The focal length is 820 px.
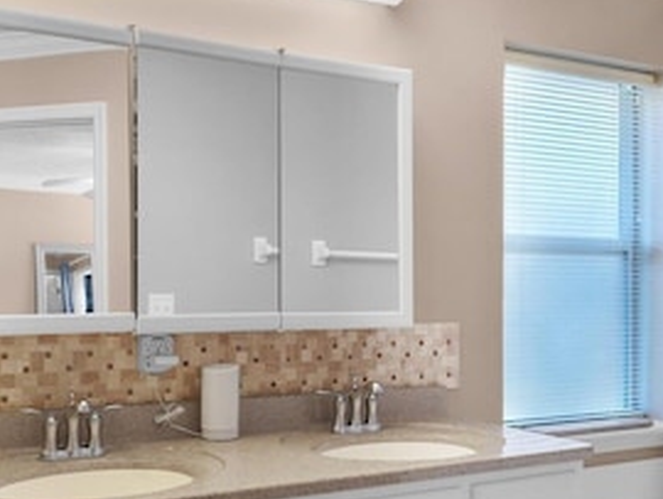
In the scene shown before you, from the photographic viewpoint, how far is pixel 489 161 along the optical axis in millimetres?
2663

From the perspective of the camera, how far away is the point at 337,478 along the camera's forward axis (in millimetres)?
1641

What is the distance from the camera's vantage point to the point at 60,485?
1.72 m

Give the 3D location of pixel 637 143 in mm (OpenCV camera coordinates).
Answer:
(1086, -372, 3166)

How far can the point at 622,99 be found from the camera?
3.13m

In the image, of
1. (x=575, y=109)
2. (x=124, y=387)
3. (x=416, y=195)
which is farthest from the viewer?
(x=575, y=109)

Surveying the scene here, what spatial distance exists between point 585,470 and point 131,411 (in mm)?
1592

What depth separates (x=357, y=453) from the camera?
6.89 ft

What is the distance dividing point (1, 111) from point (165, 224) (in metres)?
0.46

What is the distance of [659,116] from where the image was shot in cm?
314

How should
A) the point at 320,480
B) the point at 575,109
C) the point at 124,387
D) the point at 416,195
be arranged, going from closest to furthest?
the point at 320,480
the point at 124,387
the point at 416,195
the point at 575,109

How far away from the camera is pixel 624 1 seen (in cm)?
300

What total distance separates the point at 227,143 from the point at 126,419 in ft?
2.41

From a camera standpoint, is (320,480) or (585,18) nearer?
(320,480)

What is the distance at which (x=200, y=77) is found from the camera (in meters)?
2.06

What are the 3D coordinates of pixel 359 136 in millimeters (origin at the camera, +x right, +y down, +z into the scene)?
(68, -306, 2314)

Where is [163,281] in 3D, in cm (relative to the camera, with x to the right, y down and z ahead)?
(-41, 8, 197)

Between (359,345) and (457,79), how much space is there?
2.86ft

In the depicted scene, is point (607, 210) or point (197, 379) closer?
point (197, 379)

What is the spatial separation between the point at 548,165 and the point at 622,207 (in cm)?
39

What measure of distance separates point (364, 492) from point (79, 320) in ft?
2.45

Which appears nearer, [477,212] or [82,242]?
[82,242]

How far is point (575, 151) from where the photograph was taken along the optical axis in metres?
3.01
